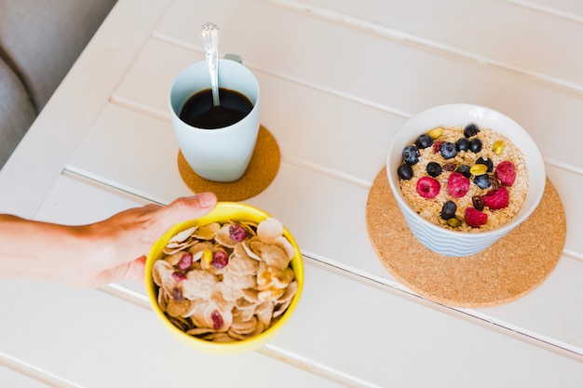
[request] Range to the yellow bowl at (222, 217)?
1: 172 cm
2: 82 cm
[reply] 2
[request] I'd like the distance from the camera to the white ceramic bowl at (455, 119).
1: 85 cm
2: 122 cm
3: 41 cm
4: 59 cm
[reply] 1
[request] Can you estimate how far point (461, 231) is from point (22, 200)?
1: 72 cm
2: 43 cm
[reply] 2
[request] distance from camera to the white bowl with berries at (465, 177)?
1: 81 cm
2: 853 cm
3: 178 cm
4: 390 cm
[reply] 1
[request] How far is the white ceramic bowl at (455, 119) from the yellow bowl at (222, 217)?
1: 24 cm
2: 47 cm
3: 12 cm
[reply] 1
[request] What's the z-distance of point (22, 200) from the camera?
1: 63 cm
2: 128 cm
3: 89 cm
4: 44 cm
[reply] 3
